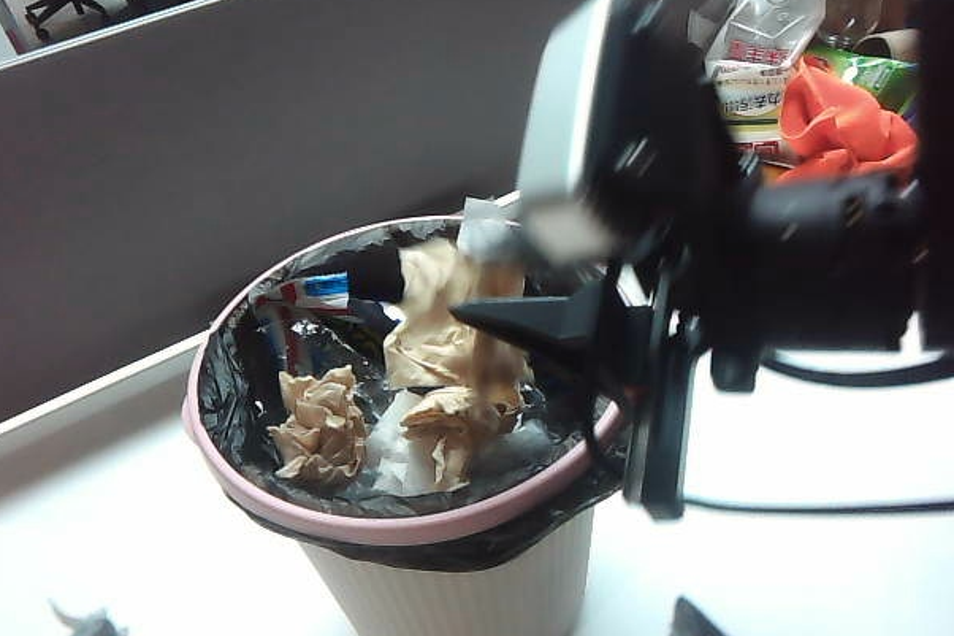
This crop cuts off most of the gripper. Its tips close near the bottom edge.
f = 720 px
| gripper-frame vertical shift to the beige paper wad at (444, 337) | 10 centimeters down |
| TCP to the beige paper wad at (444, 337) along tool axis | 27 centimeters |
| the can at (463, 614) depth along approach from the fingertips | 23 centimeters |
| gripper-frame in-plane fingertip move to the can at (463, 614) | 1 centimeter right / 26 centimeters down |
